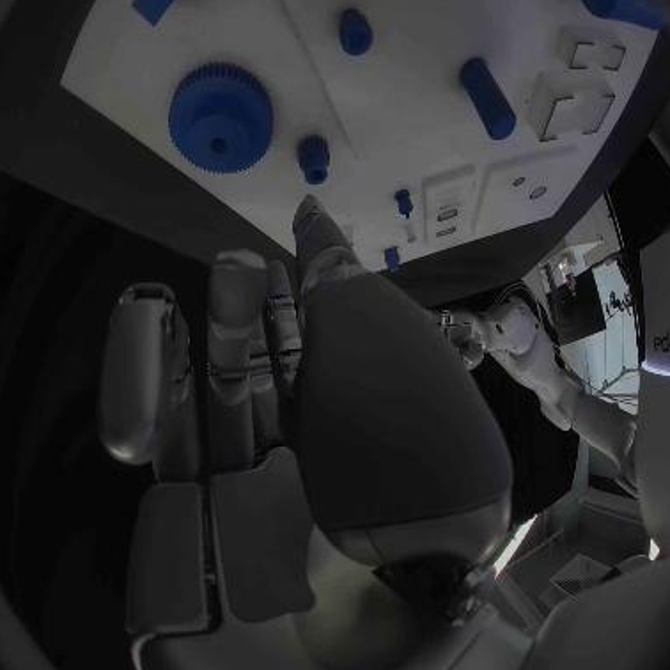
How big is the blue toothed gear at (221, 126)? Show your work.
Real size ≈ 5.3 cm
Edge pixels: (221, 62), (221, 174)
Size in pixels = 174 − 62 = 112 px
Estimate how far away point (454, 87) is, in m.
0.10
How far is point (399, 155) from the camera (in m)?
0.17
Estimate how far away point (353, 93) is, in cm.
10.7
